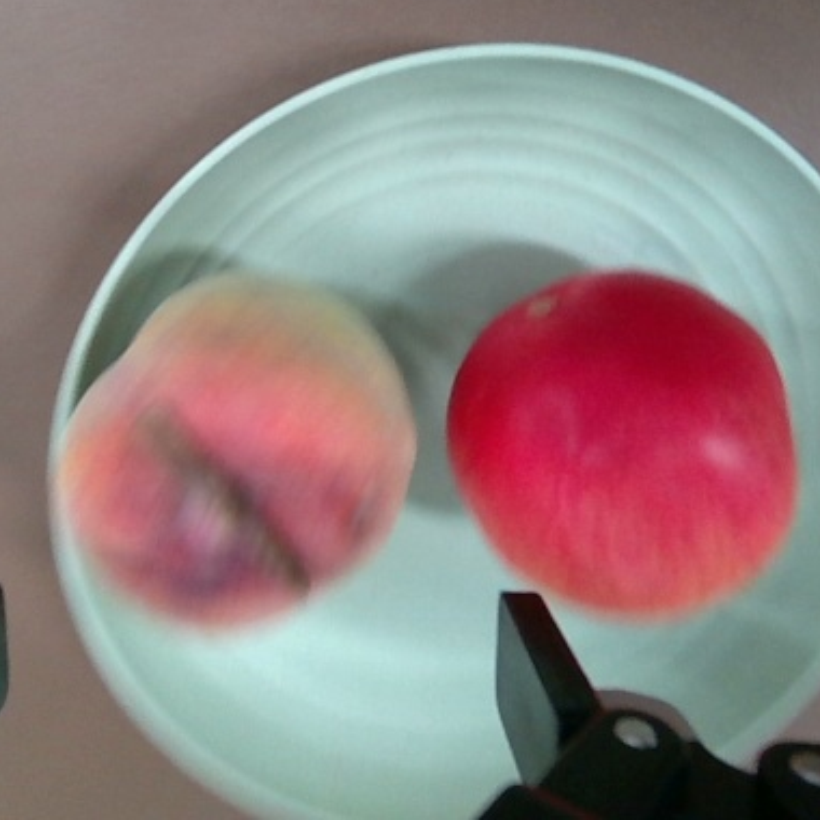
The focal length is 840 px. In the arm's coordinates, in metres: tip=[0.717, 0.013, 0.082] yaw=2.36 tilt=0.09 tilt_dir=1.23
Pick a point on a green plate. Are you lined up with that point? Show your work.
Green plate: pixel (654, 141)
Going straight down, the gripper lands at: (260, 565)
Error right in the image ≈ 0.106 m
Error up in the image ≈ 0.088 m
Image right, in the arm's axes = (cos(yaw), sin(yaw)) = (cos(2.36), sin(2.36)) = (-0.710, 0.704)
Image up, in the arm's axes = (-sin(yaw), cos(yaw)) = (-0.704, -0.710)
Move = error right × image right + error up × image up = 0.106 × (-0.710, 0.704) + 0.088 × (-0.704, -0.710) = (-0.137, 0.012) m
Target = tip + move = (0.717, 0.013) + (-0.137, 0.012) = (0.580, 0.025) m
Length of the move = √((-0.137)² + 0.012²) = 0.138 m
Lined up (within 0.02 m)? 0.138 ≥ 0.02, so no
